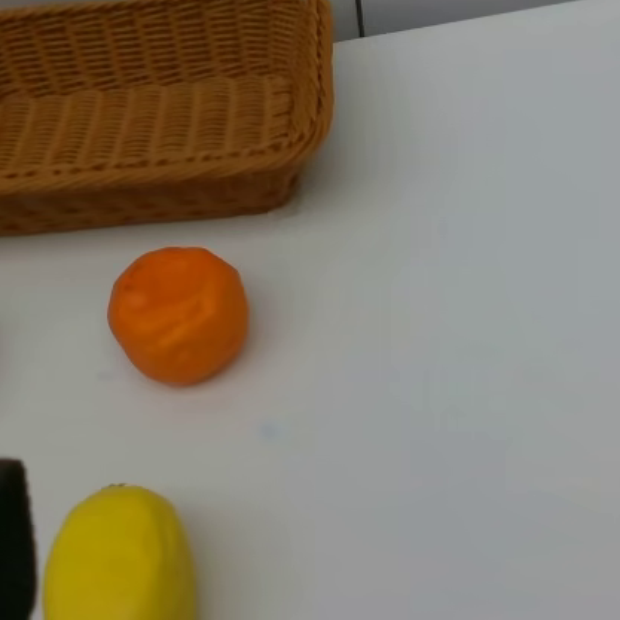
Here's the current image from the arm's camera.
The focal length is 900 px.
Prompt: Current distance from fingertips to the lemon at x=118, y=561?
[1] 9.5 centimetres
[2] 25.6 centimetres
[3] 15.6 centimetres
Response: [2] 25.6 centimetres

